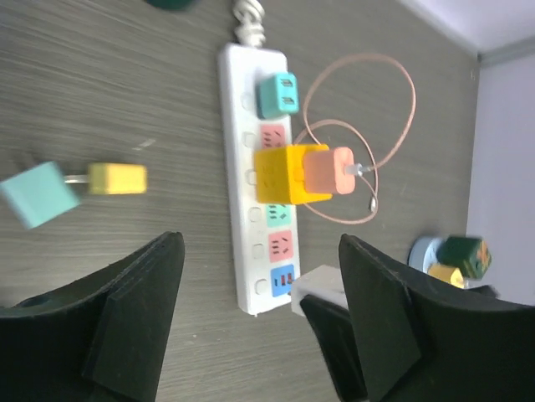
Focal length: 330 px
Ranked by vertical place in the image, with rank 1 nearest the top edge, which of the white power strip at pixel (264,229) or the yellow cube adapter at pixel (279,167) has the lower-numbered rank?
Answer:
The yellow cube adapter
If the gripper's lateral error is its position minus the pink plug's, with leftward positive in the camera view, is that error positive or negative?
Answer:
Positive
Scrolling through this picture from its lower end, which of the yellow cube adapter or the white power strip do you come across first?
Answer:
The white power strip
